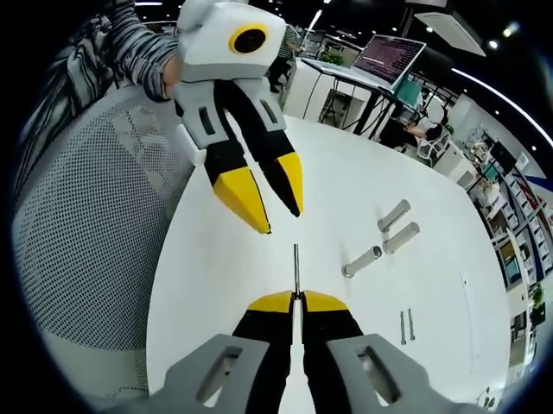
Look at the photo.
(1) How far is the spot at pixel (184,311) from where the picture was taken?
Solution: Depth: 14.2 cm.
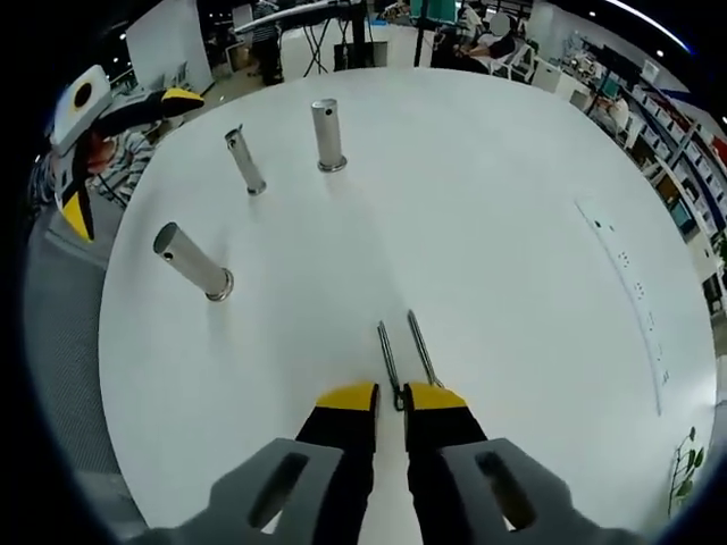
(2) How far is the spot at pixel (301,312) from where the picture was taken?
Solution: Depth: 14.2 cm.
